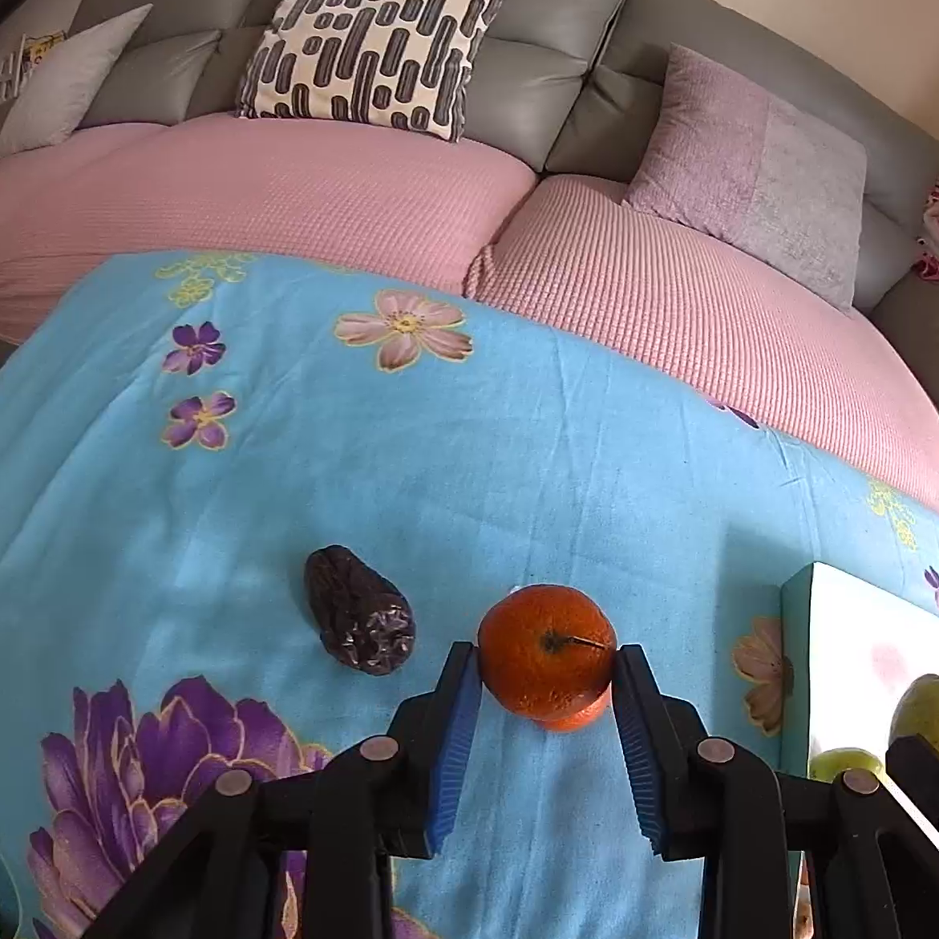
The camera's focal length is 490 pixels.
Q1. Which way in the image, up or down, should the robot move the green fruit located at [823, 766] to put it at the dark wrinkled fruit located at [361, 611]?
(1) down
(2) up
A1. (2) up

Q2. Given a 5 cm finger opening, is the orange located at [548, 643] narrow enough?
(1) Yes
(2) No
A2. (1) Yes

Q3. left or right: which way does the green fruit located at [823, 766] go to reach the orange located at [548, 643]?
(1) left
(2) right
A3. (1) left

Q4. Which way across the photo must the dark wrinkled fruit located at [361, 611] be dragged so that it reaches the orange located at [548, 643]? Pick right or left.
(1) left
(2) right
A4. (2) right

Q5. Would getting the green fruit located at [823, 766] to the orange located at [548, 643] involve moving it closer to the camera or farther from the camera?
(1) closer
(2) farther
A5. (1) closer

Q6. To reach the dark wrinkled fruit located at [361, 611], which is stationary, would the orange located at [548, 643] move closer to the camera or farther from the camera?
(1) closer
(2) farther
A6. (2) farther

